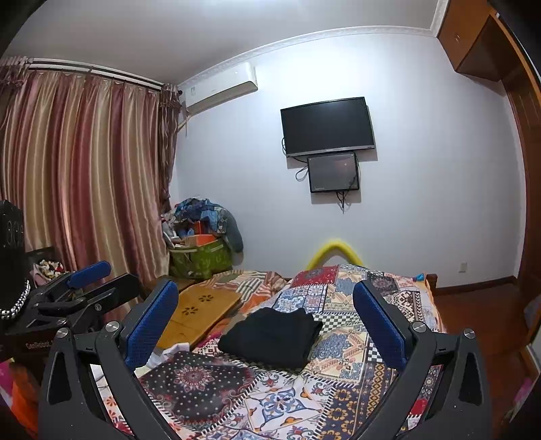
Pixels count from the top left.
Q1. Distance from the yellow-brown board seen at <199, 312> to the spot at <256, 183> in m? No need to be exact.
A1. Approx. 1.3 m.

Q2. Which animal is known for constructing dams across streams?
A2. The beaver

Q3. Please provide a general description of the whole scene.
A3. The photo shows a room with pale walls, long striped curtains on the left and a wooden floor on the right. Two dark screens and a white wall-mounted unit are fixed high up, while a pile of fabric items sits in the corner. In the foreground, a black gripper faces a patterned patchwork cover with a dark piece of cloth lying on it.

Q4. Quick one: depth of the yellow-brown board seen at <199, 312> in m? No need to be exact.
A4. Approx. 0.9 m.

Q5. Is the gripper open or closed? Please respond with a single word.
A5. Open

Q6. Can you tell if the spot at <194, 105> is closer to the camera than the spot at <319, 110>? (yes/no)
A6. No.

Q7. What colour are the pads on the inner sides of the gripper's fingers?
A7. Blue

